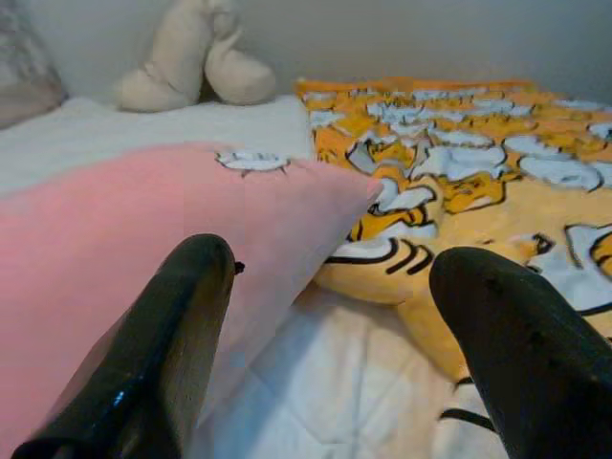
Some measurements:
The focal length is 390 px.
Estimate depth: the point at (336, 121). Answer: 89.0 centimetres
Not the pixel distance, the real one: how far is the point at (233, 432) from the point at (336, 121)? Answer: 74.4 centimetres
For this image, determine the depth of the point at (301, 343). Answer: 31.8 centimetres
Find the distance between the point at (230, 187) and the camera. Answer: 29.0 centimetres
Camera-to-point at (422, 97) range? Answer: 109.6 centimetres
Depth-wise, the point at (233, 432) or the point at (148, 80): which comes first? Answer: the point at (233, 432)
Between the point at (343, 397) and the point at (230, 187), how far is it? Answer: 17.4 centimetres
